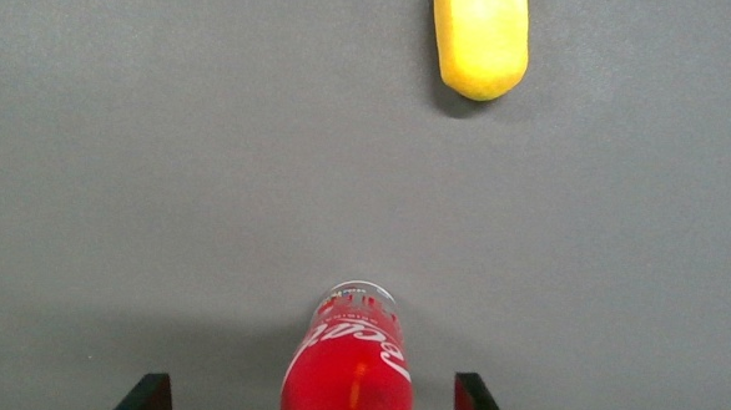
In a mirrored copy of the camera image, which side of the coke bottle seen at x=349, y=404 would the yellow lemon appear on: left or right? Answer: left
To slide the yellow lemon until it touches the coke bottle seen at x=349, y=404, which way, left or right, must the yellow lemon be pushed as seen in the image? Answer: left
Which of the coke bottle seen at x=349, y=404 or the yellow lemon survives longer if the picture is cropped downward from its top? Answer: the coke bottle
